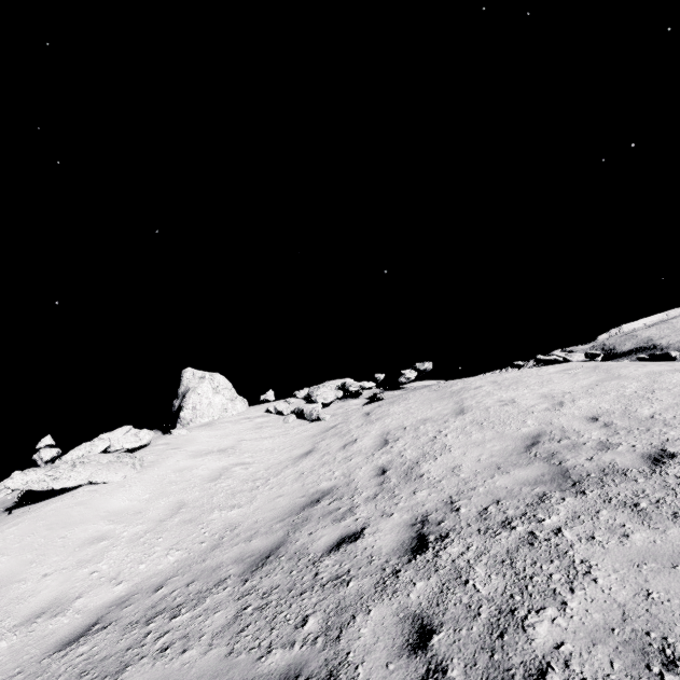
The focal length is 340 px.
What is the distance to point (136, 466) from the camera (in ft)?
29.9

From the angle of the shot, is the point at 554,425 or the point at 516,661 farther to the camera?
the point at 554,425

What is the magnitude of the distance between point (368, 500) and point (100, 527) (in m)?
4.96

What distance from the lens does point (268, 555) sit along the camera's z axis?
4.71 meters

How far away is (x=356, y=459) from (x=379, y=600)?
14.9 feet

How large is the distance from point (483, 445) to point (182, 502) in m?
6.20

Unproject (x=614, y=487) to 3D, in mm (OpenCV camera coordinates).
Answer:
(3131, 1699, 3936)

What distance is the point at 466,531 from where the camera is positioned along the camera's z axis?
12.8 feet

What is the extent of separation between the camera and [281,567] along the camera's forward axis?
4270mm

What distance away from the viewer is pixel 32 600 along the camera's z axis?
190 inches

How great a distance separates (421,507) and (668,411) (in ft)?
16.0

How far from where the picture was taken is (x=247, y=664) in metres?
2.80

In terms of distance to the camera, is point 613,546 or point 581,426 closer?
point 613,546

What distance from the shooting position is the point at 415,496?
5.36 m

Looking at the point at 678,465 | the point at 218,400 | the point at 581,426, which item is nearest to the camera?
the point at 678,465

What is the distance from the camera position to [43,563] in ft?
18.1

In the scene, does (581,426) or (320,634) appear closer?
(320,634)

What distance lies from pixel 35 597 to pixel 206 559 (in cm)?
237

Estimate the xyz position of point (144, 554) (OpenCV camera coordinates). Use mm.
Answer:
(-3181, 3519, 5617)

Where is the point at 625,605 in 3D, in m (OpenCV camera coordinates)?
(1.94, 1.81, 2.35)

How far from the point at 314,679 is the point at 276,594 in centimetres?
137

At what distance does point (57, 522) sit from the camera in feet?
21.5

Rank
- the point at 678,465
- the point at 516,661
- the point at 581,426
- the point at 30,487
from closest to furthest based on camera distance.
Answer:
the point at 516,661
the point at 678,465
the point at 581,426
the point at 30,487
